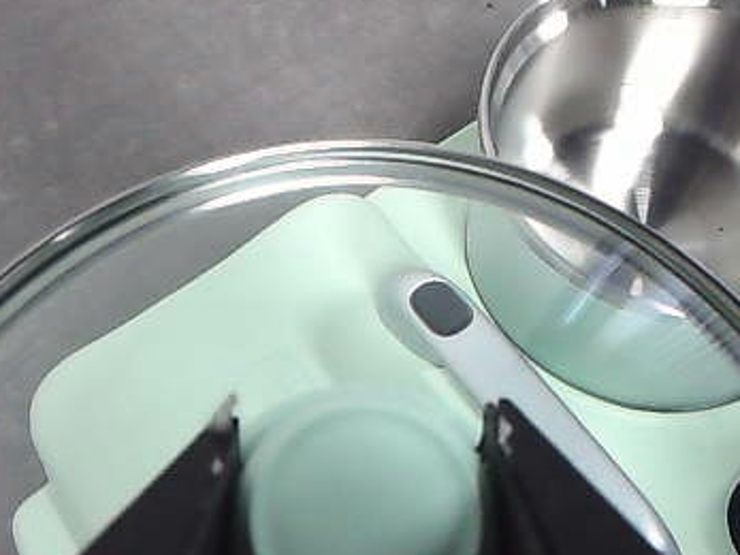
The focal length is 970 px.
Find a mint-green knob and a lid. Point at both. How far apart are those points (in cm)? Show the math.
Mint-green knob: pixel (363, 553), depth ~ 10.1 cm
Lid: pixel (242, 276), depth ~ 38.5 cm
Offset in the image plane ~ 4.9 cm
Depth offset = 38.5 - 10.1 = 28.4 cm
Straight-line distance = sqrt(offset in the image plane**2 + depth offset**2) = sqrt(4.9**2 + 28.4**2) = 28.8 cm
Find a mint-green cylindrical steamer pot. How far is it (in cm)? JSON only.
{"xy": [696, 94], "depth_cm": 41.7}
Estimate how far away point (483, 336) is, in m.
0.332
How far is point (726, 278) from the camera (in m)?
0.419
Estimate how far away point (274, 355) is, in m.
0.366
